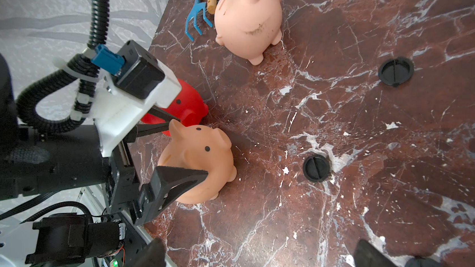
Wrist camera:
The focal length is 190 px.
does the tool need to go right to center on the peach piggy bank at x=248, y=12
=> Nope
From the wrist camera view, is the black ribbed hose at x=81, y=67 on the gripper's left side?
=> Yep
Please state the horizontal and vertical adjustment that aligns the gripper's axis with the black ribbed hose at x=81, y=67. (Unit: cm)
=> Left by 13.2 cm, up by 6.9 cm
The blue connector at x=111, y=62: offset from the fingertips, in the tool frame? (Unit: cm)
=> Left by 11.4 cm, up by 7.2 cm, forward by 9.2 cm
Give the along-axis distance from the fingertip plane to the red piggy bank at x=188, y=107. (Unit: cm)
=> Roughly 26.3 cm
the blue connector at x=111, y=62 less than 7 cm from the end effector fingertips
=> Nope
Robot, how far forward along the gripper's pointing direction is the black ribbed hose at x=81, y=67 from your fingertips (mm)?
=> Roughly 84 mm
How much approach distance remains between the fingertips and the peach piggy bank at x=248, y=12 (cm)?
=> Roughly 26.9 cm
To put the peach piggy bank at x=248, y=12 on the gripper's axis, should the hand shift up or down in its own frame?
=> Up
